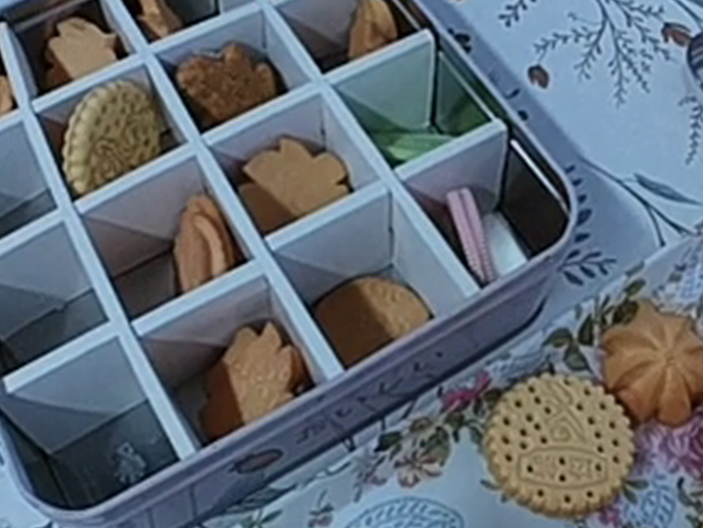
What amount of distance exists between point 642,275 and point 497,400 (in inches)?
2.68

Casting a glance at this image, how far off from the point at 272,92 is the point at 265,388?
0.360 feet

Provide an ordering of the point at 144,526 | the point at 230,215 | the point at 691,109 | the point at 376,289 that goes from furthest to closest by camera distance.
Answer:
the point at 691,109
the point at 376,289
the point at 230,215
the point at 144,526

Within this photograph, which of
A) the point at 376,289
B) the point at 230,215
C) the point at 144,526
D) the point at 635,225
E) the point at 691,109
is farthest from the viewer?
the point at 691,109

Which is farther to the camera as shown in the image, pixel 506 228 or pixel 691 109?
pixel 691 109

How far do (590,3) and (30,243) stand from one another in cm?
25.8

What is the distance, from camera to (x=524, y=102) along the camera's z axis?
0.330m

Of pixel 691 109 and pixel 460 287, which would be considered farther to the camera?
pixel 691 109

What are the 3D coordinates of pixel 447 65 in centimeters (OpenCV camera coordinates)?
(3.2, -6.8, 28.3)

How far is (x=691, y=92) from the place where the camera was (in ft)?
1.094

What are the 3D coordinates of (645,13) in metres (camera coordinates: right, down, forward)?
(0.132, -0.114, 0.355)

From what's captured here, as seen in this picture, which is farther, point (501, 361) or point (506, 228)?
point (506, 228)

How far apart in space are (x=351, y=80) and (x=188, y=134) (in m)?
0.057

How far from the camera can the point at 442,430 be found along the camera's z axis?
0.863 feet

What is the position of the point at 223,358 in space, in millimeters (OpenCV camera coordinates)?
(-40, 30, 261)

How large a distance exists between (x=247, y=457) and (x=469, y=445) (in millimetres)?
77

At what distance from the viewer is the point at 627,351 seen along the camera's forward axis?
268mm

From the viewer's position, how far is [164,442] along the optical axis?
261 mm

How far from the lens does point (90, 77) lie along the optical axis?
0.270 m

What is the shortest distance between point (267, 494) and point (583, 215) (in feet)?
0.504

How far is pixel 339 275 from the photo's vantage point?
0.890 feet

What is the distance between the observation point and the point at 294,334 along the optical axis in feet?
0.783

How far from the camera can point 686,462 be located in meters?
0.259
